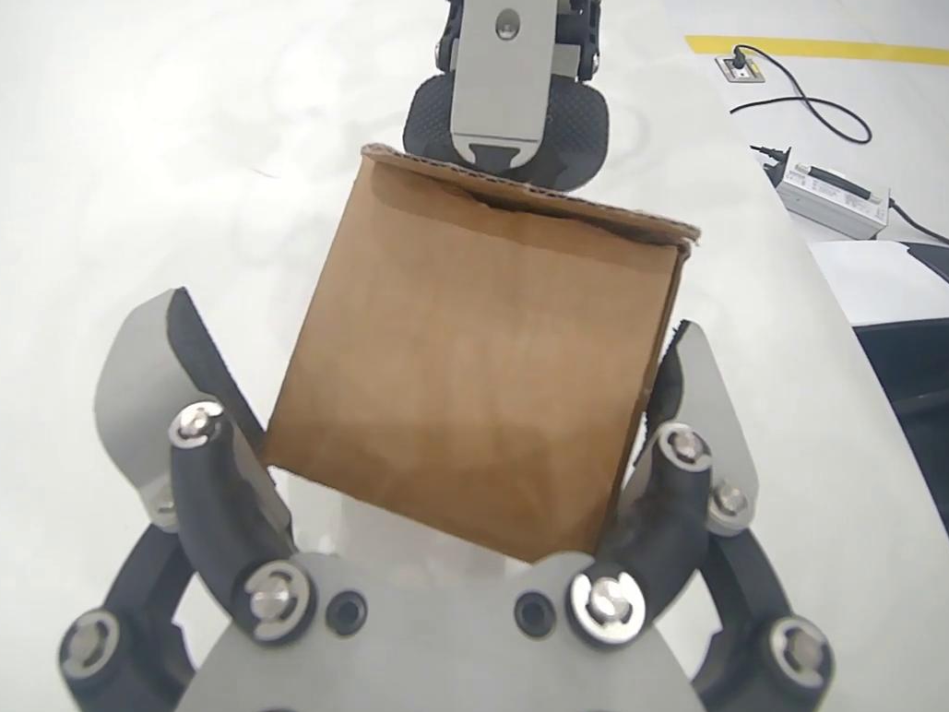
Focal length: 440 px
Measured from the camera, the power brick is 95.9 cm away.
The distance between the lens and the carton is 10.5 cm.
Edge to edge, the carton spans 8.4 cm.
